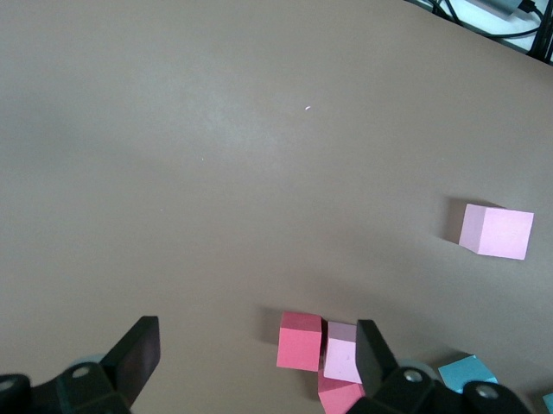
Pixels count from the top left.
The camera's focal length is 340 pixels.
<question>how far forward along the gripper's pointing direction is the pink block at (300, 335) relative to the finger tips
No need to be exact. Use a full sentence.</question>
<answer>The along-axis distance from the fingertips to the pink block at (300, 335) works out to 0.30 meters.</answer>
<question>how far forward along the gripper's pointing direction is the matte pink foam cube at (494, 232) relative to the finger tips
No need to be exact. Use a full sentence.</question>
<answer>The along-axis distance from the fingertips to the matte pink foam cube at (494, 232) works out to 0.27 meters.</answer>
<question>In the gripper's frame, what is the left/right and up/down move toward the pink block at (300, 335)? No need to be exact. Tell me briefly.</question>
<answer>Shift 0.04 meters right and 0.14 meters down.</answer>
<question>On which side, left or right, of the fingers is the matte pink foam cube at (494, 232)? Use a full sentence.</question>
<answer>Horizontally, the matte pink foam cube at (494, 232) is offset from the gripper to the right.</answer>
